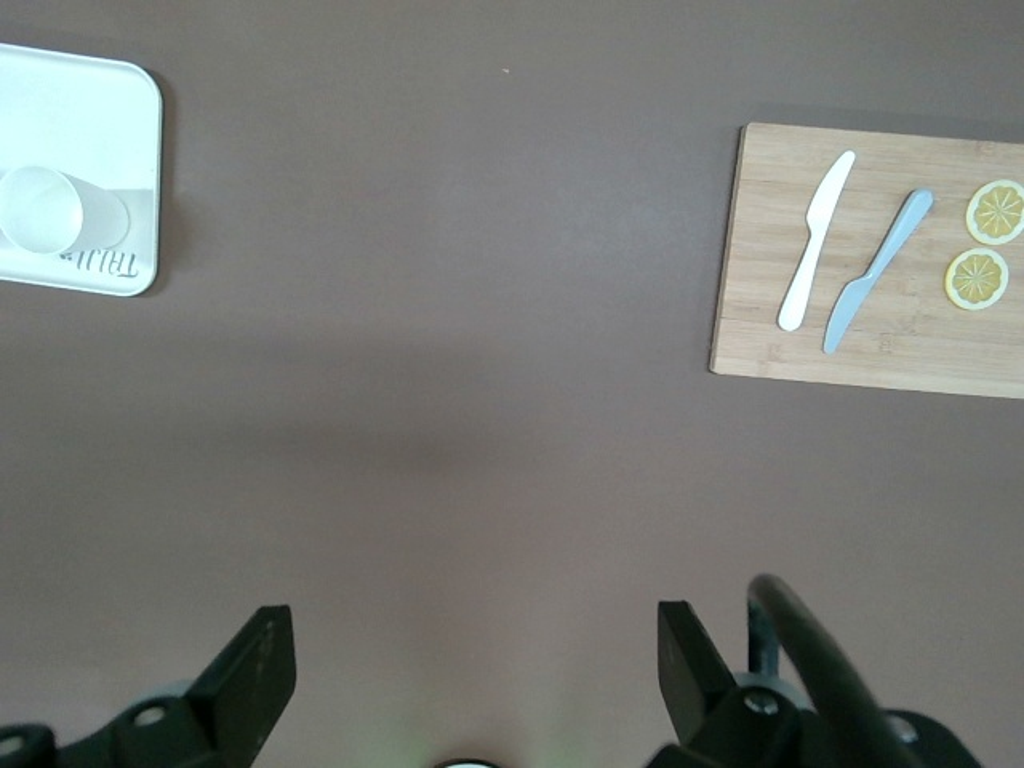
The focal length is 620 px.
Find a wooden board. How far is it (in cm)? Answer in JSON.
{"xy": [908, 340], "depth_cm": 60.7}
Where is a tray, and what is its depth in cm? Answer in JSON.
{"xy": [80, 116], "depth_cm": 59.1}
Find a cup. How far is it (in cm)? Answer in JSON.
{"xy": [55, 212], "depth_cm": 57.2}
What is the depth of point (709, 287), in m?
0.611
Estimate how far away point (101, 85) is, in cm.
58.6
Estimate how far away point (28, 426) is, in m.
0.649
